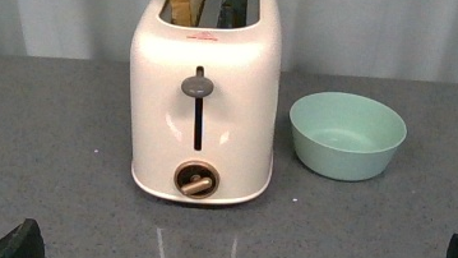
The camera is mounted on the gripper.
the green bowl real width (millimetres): 115
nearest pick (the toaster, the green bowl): toaster
